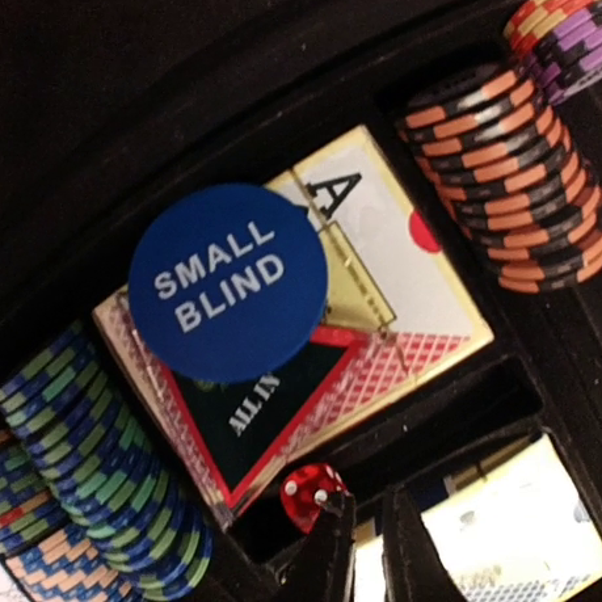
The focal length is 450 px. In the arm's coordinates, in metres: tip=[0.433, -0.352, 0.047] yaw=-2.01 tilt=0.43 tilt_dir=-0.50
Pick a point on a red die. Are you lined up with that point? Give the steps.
Red die: at (307, 489)
Where the gripper would land: (367, 447)
Offset right in the picture ≈ -0.017 m
Offset up in the picture ≈ -0.007 m
Picture right, in the arm's axes = (cos(yaw), sin(yaw)) = (cos(-2.01), sin(-2.01)) = (-0.425, -0.905)
Picture up, in the arm's axes = (-sin(yaw), cos(yaw)) = (0.905, -0.425)
Move = offset right × picture right + offset up × picture up = -0.017 × (-0.425, -0.905) + (-0.007) × (0.905, -0.425) = (0.001, 0.018) m
Target = tip + move = (0.433, -0.352) + (0.001, 0.018) = (0.434, -0.334) m
Distance to move = √(0.001² + 0.018²) = 0.018 m
Lined up (within 0.02 m)? 0.018 < 0.02, so yes
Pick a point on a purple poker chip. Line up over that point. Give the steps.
Purple poker chip: at (580, 76)
Where the gripper would land: (367, 447)
Offset right in the picture ≈ 0.057 m
Offset up in the picture ≈ 0.105 m
Picture right, in the arm's axes = (cos(yaw), sin(yaw)) = (cos(-2.01), sin(-2.01)) = (-0.425, -0.905)
Picture up, in the arm's axes = (-sin(yaw), cos(yaw)) = (0.905, -0.425)
Move = offset right × picture right + offset up × picture up = 0.057 × (-0.425, -0.905) + 0.105 × (0.905, -0.425) = (0.071, -0.096) m
Target = tip + move = (0.433, -0.352) + (0.071, -0.096) = (0.504, -0.448) m
Distance to move = √(0.071² + (-0.096)²) = 0.119 m
Lined up before moving (within 0.02 m)? 0.119 ≥ 0.02, so no
